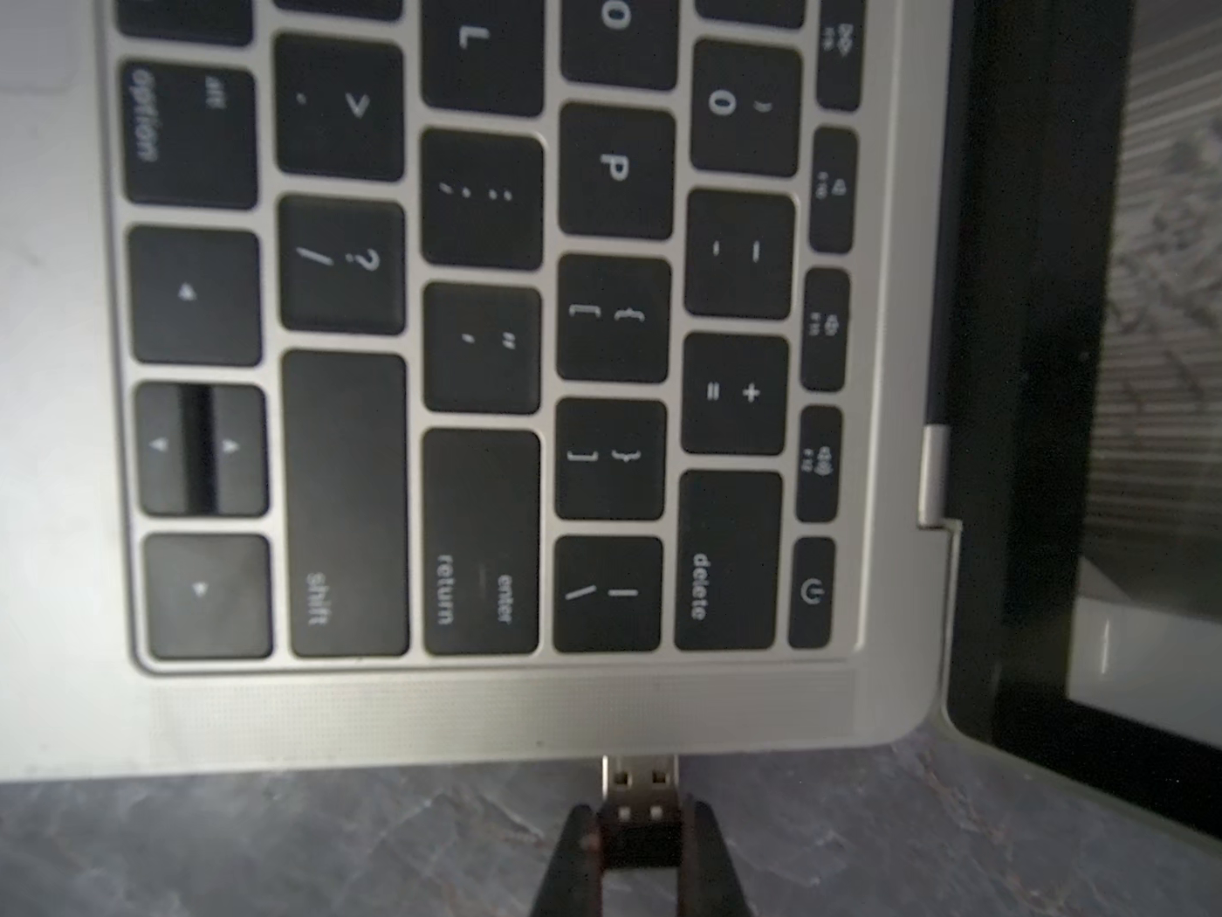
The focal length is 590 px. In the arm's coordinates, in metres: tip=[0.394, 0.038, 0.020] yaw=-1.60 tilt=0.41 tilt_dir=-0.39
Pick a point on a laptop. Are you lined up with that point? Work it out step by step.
Laptop: pixel (411, 380)
Where the gripper would land: (631, 841)
Error right in the image ≈ -0.032 m
Error up in the image ≈ 0.068 m
Image right, in the arm's axes = (cos(yaw), sin(yaw)) = (cos(-1.60), sin(-1.60)) = (-0.029, -1.000)
Image up, in the arm's axes = (-sin(yaw), cos(yaw)) = (1.000, -0.029)
Move = error right × image right + error up × image up = -0.032 × (-0.029, -1.000) + 0.068 × (1.000, -0.029) = (0.069, 0.030) m
Goal = tip + move = (0.394, 0.038) + (0.069, 0.030) = (0.463, 0.068) m
Distance to move = √(0.069² + 0.030²) = 0.075 m
Lined up (within 0.02 m)? 0.075 ≥ 0.02, so no
